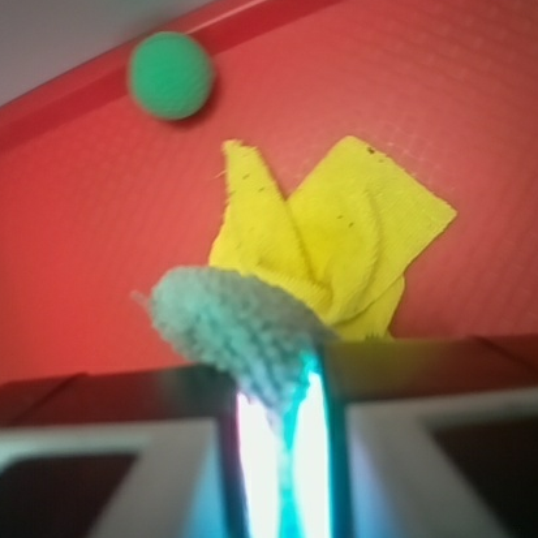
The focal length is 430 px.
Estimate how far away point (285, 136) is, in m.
0.22
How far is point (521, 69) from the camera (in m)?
0.20
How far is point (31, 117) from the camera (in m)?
0.25
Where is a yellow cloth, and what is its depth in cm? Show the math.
Position in the image: (336, 244)
Edge pixels: (227, 170), (405, 269)
Size in pixels = sqrt((405 - 227)^2 + (269 - 170)^2) = 204 px
Actual size: about 9.7 cm
Distance from the camera = focal length * actual size / size in pixels = 430 * 9.7 / 204 = 20.4 cm
